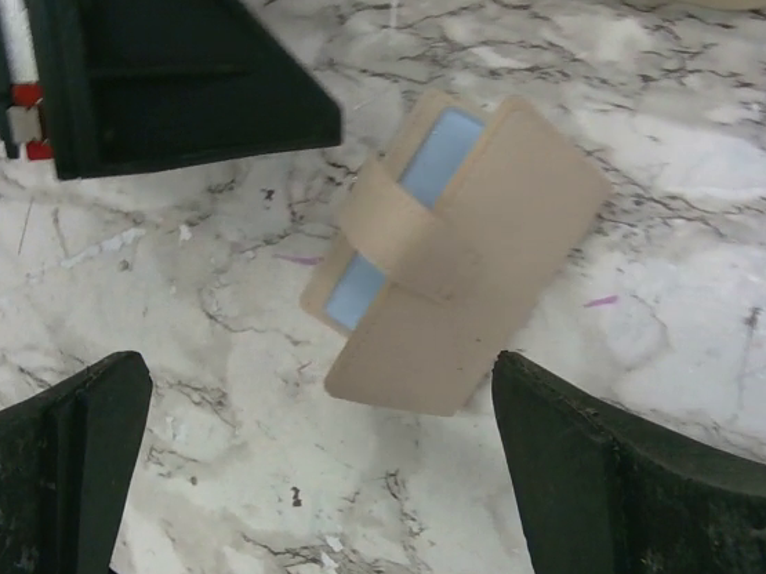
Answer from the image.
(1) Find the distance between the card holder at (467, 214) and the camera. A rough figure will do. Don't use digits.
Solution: one hundred ninety-three millimetres
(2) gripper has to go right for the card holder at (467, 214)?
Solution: yes
